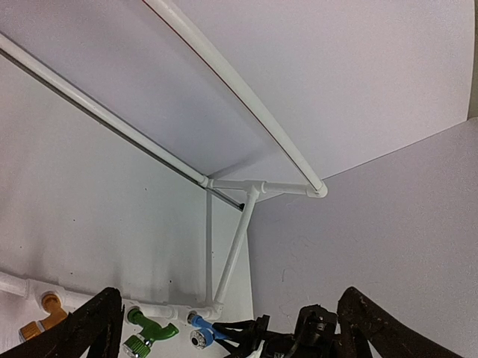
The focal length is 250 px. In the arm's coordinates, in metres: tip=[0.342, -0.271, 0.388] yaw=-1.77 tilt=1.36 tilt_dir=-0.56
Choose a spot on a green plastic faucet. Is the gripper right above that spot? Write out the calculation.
Green plastic faucet: pixel (137, 346)
Spot straight below the gripper: (10, 297)
Gap right in the image ≈ 0.165 m
Gap up in the image ≈ -0.019 m
Image right, in the arm's axes = (cos(yaw), sin(yaw)) = (cos(-1.77), sin(-1.77)) = (-0.198, -0.980)
Image up, in the arm's axes = (-sin(yaw), cos(yaw)) = (0.980, -0.198)
Move = gap right × image right + gap up × image up = 0.165 × (-0.198, -0.980) + (-0.019) × (0.980, -0.198) = (-0.051, -0.158) m
Target = tip + move = (0.342, -0.271) + (-0.051, -0.158) = (0.291, -0.429) m
Distance to move = √((-0.051)² + (-0.158)²) = 0.166 m
Lined up (within 0.02 m)? 0.166 ≥ 0.02, so no
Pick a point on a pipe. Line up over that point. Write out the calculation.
Pipe: pixel (296, 156)
Spot straight below the gripper: (10, 297)
Gap right in the image ≈ 0.247 m
Gap up in the image ≈ 0.303 m
Image right, in the arm's axes = (cos(yaw), sin(yaw)) = (cos(-1.77), sin(-1.77)) = (-0.198, -0.980)
Image up, in the arm's axes = (-sin(yaw), cos(yaw)) = (0.980, -0.198)
Move = gap right × image right + gap up × image up = 0.247 × (-0.198, -0.980) + 0.303 × (0.980, -0.198) = (0.248, -0.302) m
Target = tip + move = (0.342, -0.271) + (0.248, -0.302) = (0.590, -0.573) m
Distance to move = √(0.248² + (-0.302)²) = 0.391 m
Lined up before the move (within 0.02 m)? 0.391 ≥ 0.02, so no
